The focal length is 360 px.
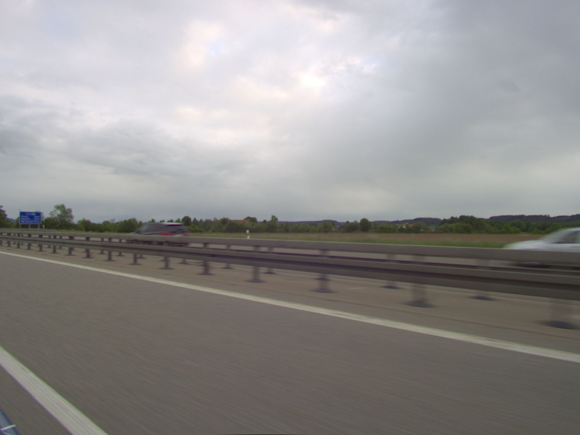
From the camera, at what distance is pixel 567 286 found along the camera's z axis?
16.9ft

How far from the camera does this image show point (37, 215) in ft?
244

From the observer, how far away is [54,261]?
13.1 metres

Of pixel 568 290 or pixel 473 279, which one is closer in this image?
pixel 568 290

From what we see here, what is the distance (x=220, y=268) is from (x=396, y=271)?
747 centimetres

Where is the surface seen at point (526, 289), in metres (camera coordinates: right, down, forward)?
(3.32, 0.99, 5.35)

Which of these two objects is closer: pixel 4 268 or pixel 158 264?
pixel 4 268

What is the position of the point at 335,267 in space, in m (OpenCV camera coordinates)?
(0.90, 0.97, 7.30)

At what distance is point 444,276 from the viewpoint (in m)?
6.02

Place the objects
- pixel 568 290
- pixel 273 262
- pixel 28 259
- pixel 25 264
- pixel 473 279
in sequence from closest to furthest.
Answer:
pixel 568 290 → pixel 473 279 → pixel 273 262 → pixel 25 264 → pixel 28 259

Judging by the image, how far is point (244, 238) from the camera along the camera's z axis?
917cm

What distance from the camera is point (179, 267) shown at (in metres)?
12.1

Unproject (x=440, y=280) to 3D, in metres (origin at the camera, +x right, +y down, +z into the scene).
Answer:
(2.43, 0.98, 6.04)

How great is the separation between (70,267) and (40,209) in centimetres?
7886

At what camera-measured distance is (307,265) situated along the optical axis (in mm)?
7666

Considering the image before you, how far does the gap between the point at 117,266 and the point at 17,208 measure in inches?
3124

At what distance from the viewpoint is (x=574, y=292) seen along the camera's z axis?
5.04 metres

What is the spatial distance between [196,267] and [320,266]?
6.40 meters

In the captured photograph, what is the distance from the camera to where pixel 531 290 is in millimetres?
5330

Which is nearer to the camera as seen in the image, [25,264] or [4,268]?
[4,268]

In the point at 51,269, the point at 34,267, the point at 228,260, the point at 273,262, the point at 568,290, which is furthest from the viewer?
the point at 34,267

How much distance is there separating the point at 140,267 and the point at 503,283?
10037 millimetres

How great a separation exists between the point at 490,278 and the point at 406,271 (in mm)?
1284
